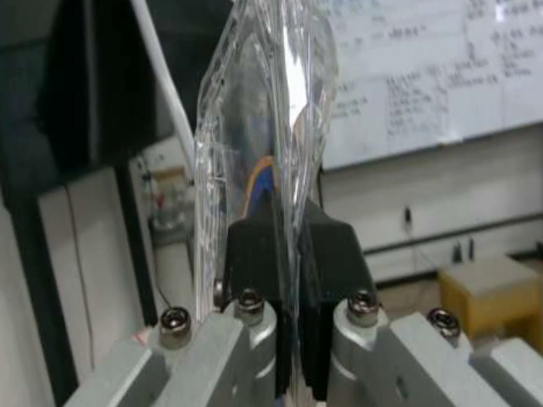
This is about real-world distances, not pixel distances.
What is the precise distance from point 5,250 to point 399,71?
2.215 metres

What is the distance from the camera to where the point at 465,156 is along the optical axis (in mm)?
2755

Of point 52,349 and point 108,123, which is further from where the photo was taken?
point 108,123

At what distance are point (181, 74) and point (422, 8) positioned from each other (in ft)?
5.939

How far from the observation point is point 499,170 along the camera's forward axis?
278.9cm

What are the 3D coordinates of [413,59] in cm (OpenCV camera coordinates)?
(87.5, -67.2, 235.1)

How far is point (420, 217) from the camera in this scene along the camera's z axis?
9.279 ft

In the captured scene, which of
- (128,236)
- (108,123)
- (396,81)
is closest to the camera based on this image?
(108,123)

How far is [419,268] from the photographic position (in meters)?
2.863

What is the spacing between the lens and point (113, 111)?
3.189 feet

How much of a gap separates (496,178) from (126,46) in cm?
270.4

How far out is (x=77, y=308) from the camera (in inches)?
35.75

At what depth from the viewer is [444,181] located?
2785 millimetres

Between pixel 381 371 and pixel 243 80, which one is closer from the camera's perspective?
pixel 381 371

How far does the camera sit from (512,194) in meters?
2.828

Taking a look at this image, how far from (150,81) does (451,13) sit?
6.378 feet

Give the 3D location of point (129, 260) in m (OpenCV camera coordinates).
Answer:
(-0.463, 0.140, 1.195)
